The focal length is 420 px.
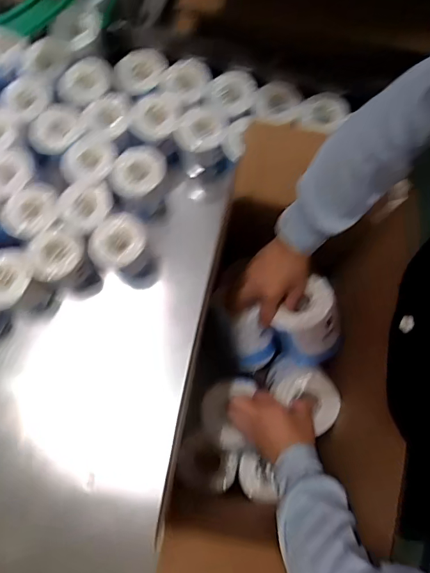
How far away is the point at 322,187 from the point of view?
0.48m

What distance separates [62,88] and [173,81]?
229 millimetres

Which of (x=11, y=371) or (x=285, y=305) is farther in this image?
(x=11, y=371)

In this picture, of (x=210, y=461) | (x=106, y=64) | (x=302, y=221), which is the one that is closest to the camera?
(x=302, y=221)

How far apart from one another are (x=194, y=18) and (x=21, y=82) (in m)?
0.38

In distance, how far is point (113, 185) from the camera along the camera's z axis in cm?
81.4

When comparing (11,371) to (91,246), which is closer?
(91,246)

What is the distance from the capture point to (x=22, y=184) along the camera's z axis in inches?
32.14

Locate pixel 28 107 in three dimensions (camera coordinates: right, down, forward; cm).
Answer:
(-37.5, -35.9, 85.4)

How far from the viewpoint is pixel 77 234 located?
79.1cm

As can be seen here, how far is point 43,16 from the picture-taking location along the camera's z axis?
0.82 metres

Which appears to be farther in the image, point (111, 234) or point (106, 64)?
point (106, 64)

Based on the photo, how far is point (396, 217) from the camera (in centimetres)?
51.9

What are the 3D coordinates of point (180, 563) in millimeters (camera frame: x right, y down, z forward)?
(-33, 270, 413)

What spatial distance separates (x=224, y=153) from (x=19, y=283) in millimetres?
481

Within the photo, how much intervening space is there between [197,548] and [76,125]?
0.76 metres

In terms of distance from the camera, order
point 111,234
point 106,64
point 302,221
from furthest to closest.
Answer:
1. point 106,64
2. point 111,234
3. point 302,221

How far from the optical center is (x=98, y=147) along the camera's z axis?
0.83 meters

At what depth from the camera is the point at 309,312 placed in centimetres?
58.3

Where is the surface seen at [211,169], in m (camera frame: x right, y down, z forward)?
(-0.008, -0.256, 0.931)

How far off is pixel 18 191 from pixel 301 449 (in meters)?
0.68

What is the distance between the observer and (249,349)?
25.31 inches

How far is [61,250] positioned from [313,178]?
49.3 centimetres
